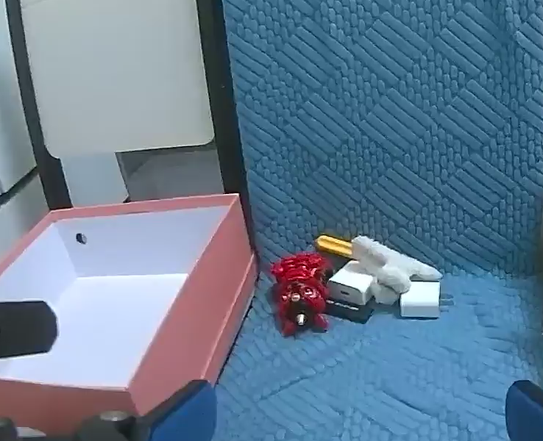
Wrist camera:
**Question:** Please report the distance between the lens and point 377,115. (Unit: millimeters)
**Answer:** 577 mm

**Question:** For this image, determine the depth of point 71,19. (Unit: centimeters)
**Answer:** 66.2 cm

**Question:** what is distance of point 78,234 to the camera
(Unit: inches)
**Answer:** 30.1 in

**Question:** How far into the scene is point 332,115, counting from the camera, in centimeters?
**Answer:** 59.2 cm

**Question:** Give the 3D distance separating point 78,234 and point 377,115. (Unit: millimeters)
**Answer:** 462 mm

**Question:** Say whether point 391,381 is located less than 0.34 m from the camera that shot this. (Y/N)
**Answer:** N

